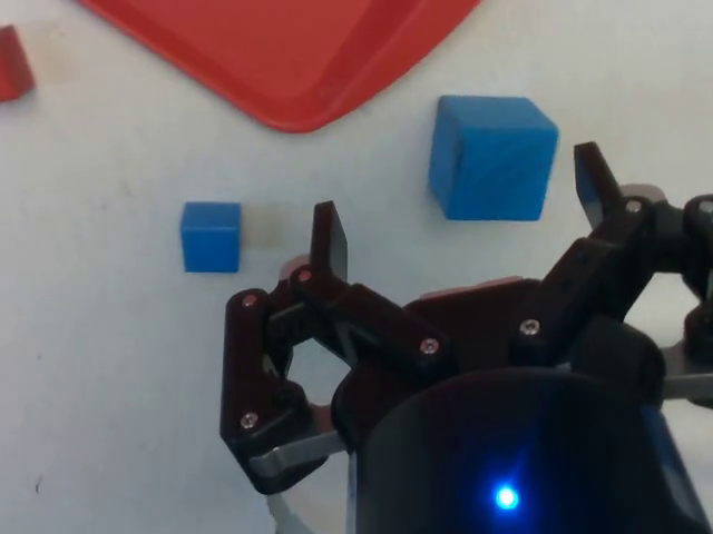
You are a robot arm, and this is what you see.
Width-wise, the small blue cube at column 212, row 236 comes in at 3.1 centimeters.
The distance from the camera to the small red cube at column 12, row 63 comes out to 31.1 centimeters.
